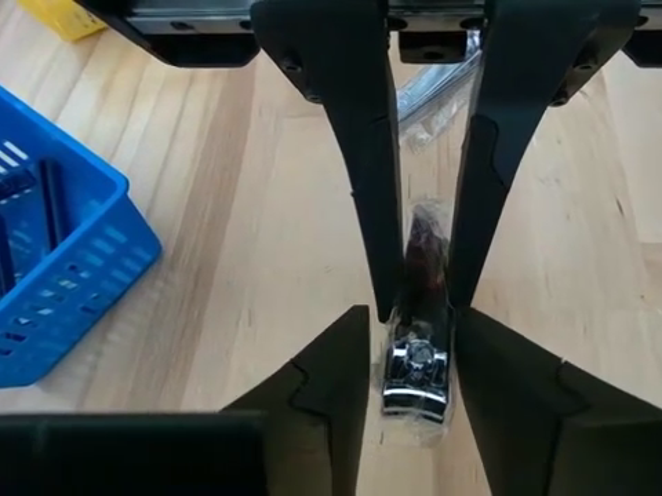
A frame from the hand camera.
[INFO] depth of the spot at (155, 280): 0.240 m
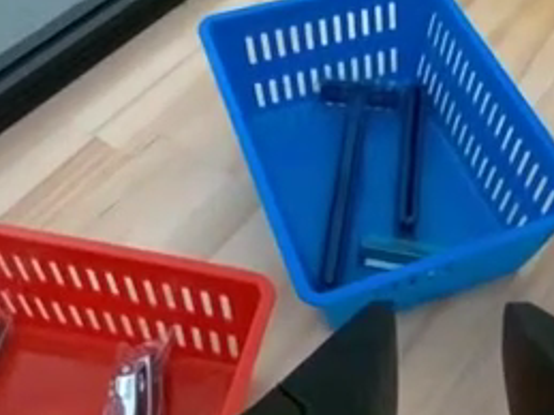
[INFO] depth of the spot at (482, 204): 0.307 m
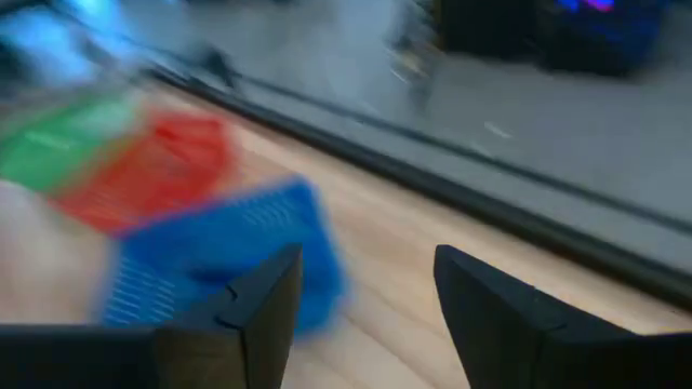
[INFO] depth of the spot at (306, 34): 2.974 m
